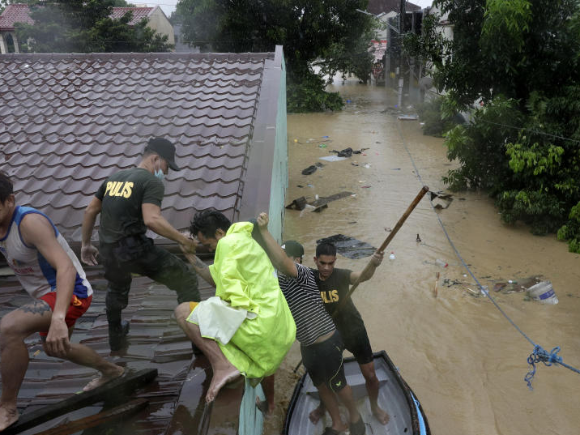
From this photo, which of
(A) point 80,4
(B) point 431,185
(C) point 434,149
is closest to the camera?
(B) point 431,185

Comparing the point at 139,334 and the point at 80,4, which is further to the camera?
the point at 80,4

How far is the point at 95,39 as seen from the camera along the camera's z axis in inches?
982

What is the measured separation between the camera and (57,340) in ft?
8.75

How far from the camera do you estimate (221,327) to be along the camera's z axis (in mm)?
2900

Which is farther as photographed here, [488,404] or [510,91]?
[510,91]

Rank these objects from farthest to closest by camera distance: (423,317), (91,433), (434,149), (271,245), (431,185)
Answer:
(434,149), (431,185), (423,317), (271,245), (91,433)

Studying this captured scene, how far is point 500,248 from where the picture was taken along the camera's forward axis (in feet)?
35.2

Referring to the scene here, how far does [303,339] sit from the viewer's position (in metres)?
4.10

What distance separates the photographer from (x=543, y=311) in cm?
826

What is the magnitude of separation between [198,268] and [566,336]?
6.62 metres

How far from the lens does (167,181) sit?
16.9 ft

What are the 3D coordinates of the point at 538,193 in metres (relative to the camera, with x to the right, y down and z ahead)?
(5.61, -0.55, 10.84)

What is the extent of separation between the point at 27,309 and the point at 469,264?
8.97 m

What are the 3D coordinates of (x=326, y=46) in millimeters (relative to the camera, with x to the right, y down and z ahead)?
(2021, -9532, 27069)

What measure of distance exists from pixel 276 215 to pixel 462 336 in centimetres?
366

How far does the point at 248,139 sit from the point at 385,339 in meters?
4.27

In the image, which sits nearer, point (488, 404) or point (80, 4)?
point (488, 404)

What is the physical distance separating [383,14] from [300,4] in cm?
2584

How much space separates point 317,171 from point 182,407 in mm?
14076

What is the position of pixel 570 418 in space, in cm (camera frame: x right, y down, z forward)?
(355, 254, 604)

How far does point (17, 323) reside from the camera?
9.01ft

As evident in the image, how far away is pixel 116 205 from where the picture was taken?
365 cm
